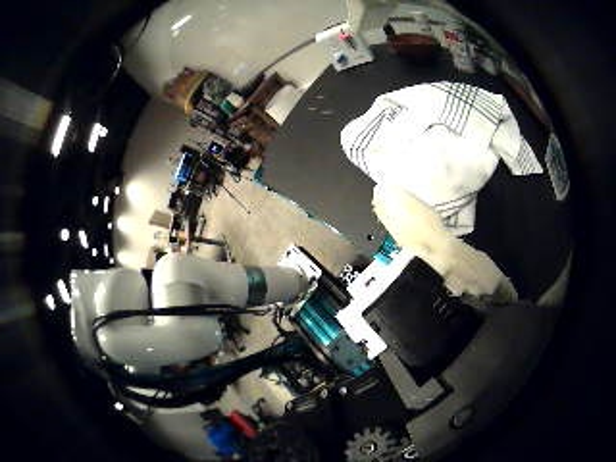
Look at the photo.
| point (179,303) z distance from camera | 13.3 centimeters |
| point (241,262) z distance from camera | 197.0 centimeters |
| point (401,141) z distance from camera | 21.1 centimeters |
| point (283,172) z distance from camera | 43.0 centimeters |
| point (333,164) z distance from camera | 31.6 centimeters |
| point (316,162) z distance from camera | 35.3 centimeters |
